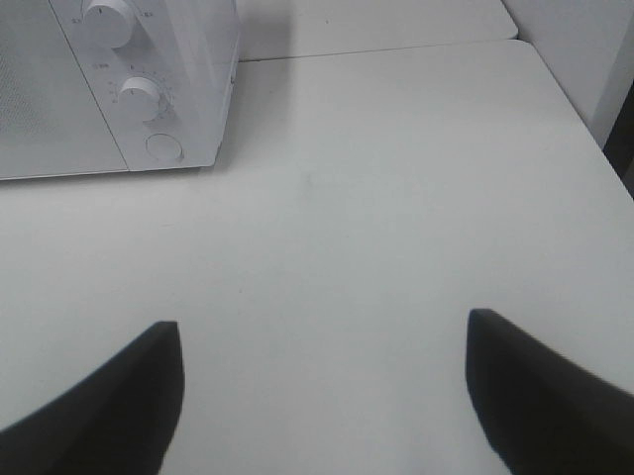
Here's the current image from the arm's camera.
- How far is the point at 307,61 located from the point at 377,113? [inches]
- 6.2in
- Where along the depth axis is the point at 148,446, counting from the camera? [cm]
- 9.7cm
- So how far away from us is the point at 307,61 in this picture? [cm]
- 69.5cm
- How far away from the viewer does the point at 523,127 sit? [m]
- 0.561m
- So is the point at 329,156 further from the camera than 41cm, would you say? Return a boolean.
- true
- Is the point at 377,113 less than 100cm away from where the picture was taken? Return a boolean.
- true
